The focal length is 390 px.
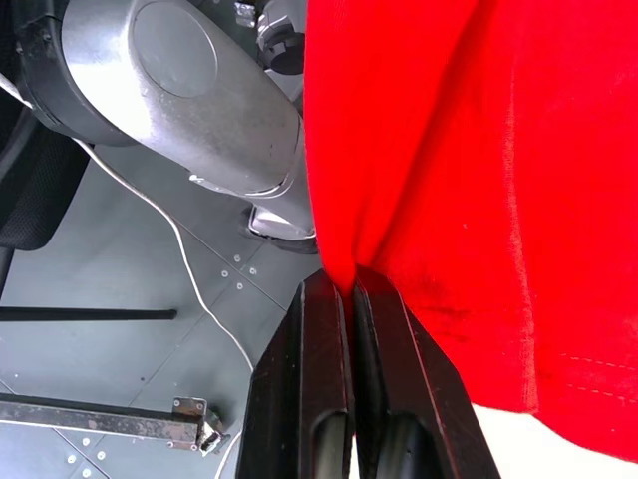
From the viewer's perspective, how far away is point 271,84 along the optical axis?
0.291 m

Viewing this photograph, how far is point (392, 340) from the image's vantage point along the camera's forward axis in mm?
67

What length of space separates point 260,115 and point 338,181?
21.2 centimetres

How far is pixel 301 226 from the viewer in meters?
0.454

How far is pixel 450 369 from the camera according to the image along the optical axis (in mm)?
65

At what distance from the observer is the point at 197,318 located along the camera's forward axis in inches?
34.31

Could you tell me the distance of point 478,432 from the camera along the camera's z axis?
5.8 cm

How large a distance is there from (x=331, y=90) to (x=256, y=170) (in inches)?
9.15

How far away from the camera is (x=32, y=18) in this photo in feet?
0.681

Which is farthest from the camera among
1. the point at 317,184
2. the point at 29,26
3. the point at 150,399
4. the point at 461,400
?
the point at 150,399

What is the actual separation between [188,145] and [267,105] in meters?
0.065

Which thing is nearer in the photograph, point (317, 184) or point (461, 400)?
point (461, 400)

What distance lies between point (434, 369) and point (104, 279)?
96.6 centimetres

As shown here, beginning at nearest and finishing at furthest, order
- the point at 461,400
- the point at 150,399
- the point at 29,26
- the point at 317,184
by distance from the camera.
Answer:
the point at 461,400 → the point at 317,184 → the point at 29,26 → the point at 150,399

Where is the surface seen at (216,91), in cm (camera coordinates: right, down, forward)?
(-6.5, -9.2, 24.8)

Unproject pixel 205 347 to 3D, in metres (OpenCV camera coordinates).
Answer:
(-0.251, 0.250, 0.864)

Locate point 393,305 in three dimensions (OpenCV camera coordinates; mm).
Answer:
(14, 14, 75)

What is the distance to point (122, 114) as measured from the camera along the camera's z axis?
0.227m

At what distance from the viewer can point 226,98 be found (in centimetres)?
25.5

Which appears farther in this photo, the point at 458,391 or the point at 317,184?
the point at 317,184

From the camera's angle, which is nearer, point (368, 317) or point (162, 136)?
point (368, 317)

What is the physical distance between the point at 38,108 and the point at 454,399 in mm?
278

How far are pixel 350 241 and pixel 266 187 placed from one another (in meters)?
0.255
